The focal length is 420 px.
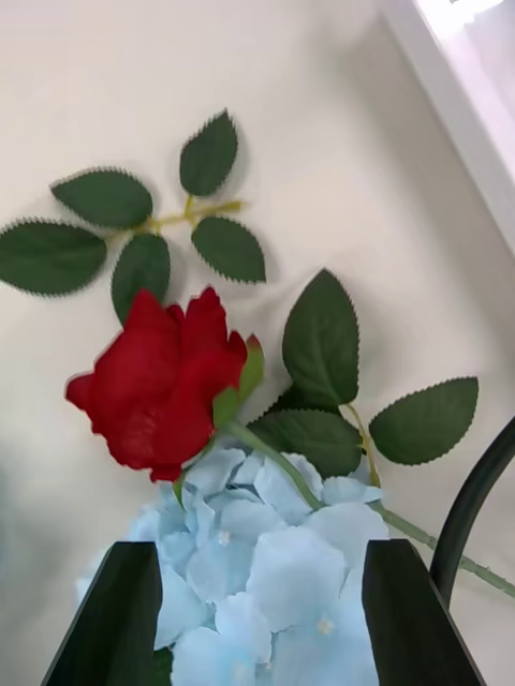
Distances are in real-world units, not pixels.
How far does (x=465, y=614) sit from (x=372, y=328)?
17.5cm

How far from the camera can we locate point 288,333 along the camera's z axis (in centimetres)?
21.5

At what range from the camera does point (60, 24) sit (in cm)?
21.9

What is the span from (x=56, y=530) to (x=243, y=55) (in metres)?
0.288

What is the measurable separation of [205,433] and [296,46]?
19.7 cm

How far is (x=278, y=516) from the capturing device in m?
0.181

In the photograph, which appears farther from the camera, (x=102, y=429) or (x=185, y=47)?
(x=185, y=47)

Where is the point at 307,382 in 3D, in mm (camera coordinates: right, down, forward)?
(27, 18, 205)

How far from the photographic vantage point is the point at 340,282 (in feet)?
0.736

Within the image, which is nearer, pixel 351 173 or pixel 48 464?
pixel 351 173

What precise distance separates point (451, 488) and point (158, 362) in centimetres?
17.8

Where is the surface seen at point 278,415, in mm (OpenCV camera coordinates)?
(13, 35, 206)

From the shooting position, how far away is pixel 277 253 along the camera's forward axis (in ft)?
0.738

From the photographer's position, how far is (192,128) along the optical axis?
22.0cm

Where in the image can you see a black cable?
[473, 504]

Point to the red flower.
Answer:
(161, 392)

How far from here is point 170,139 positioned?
222 mm

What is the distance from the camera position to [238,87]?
0.216m
